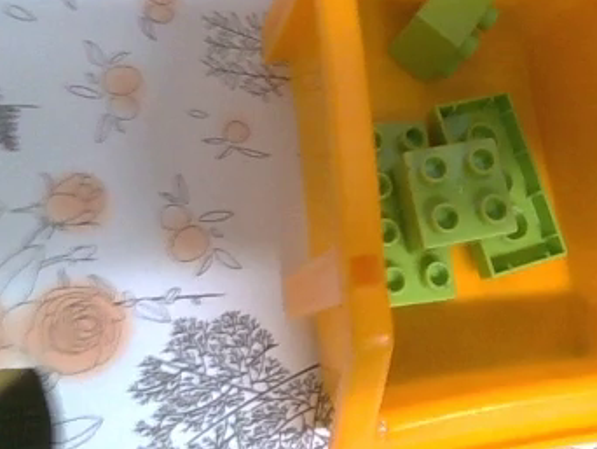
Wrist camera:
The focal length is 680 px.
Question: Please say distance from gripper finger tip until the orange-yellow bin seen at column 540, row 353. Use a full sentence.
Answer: The separation between the fingertips and the orange-yellow bin seen at column 540, row 353 measures 17.1 centimetres.

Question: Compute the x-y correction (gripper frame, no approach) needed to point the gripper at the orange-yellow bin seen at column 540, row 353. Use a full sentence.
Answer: The alignment correction needed for the orange-yellow bin seen at column 540, row 353 in gripper coordinates is 7.2 centimetres right and 10.0 centimetres down.

